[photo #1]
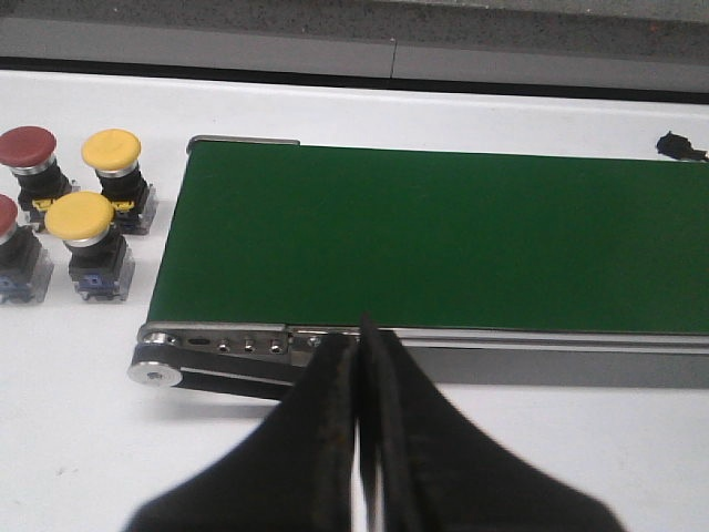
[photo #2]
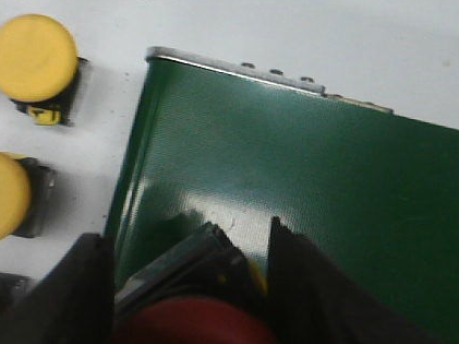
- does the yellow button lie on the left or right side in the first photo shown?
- left
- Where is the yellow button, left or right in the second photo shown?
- left
